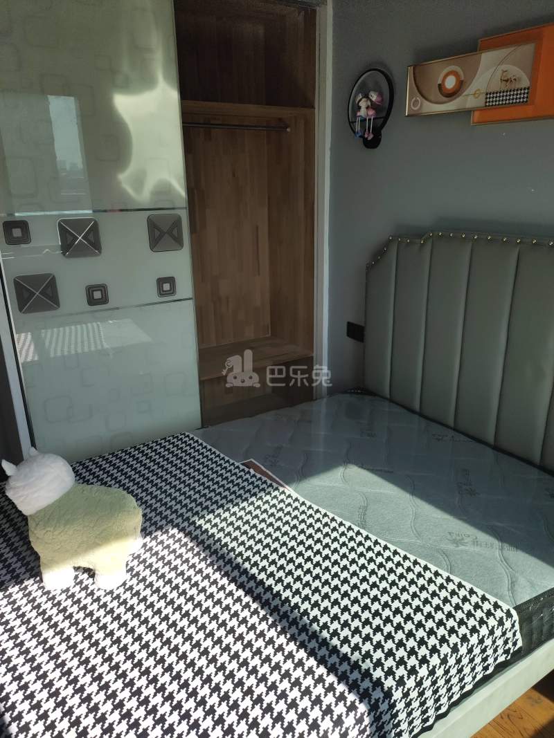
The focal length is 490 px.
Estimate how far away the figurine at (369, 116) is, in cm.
236.1
